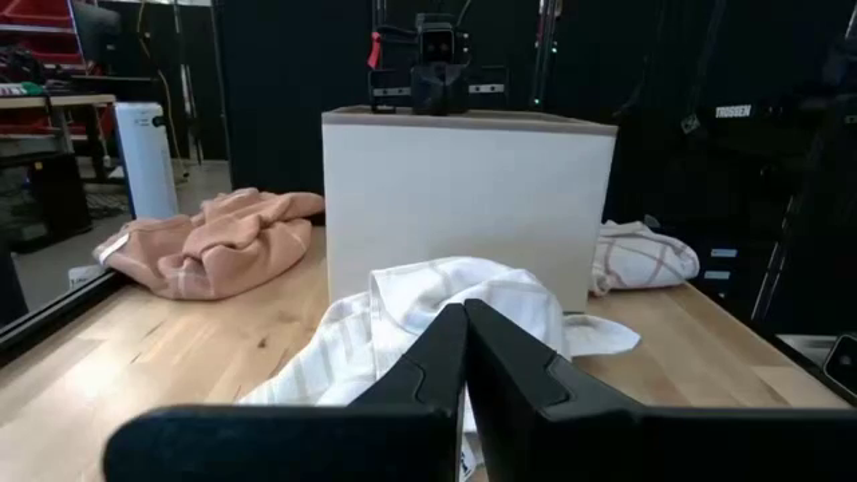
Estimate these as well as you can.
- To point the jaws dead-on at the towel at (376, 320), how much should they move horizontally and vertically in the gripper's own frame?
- 5.3 cm to the left; 11.5 cm down
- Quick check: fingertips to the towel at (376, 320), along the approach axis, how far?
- 19.9 cm
